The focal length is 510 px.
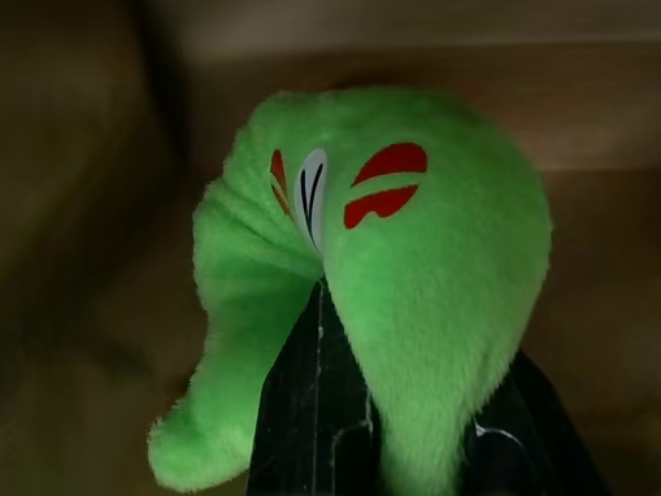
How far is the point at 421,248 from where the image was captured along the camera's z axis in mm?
61

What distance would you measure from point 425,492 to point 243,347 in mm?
60

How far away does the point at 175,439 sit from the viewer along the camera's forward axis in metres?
0.106

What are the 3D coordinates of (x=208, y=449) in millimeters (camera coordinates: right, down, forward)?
(-24, 40, 104)

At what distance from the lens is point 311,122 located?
0.097 metres

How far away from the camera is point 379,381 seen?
6.2 cm

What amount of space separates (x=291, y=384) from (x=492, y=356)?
2.5 centimetres

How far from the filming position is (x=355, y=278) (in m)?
0.065

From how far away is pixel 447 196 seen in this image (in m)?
0.062

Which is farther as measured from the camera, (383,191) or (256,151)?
(256,151)

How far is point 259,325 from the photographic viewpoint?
0.116 metres

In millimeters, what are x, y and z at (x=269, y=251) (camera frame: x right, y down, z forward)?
(-14, 1, 121)

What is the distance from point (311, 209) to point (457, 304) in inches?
1.35

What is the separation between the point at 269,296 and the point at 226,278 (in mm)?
12

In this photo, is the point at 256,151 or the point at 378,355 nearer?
the point at 378,355

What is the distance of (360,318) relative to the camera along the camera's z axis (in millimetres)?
64

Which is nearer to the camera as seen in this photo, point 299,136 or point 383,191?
point 383,191

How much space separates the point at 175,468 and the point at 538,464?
0.242 ft

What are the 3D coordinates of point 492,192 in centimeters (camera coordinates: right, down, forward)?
(2.0, -0.7, 6.2)

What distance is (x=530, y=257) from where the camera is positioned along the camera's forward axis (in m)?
0.063

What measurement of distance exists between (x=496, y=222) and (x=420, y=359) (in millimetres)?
19
